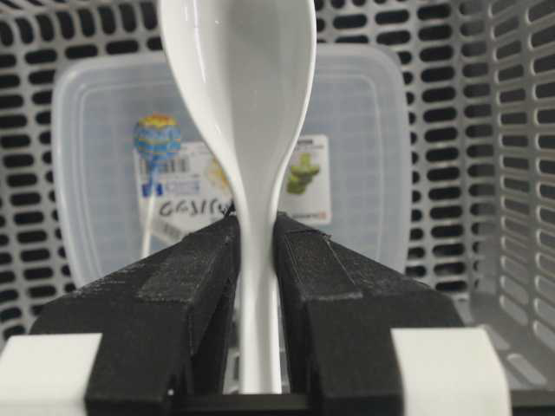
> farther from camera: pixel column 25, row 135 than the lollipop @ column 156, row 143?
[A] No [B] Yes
B
